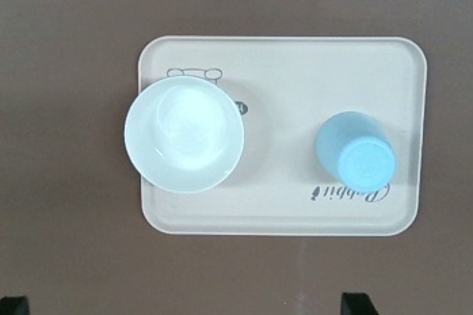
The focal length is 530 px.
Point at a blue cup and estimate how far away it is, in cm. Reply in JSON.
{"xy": [354, 150], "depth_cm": 48.9}
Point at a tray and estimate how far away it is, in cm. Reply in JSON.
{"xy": [288, 84], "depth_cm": 56.7}
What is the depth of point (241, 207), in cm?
59.1
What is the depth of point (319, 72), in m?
0.564
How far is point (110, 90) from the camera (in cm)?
57.4
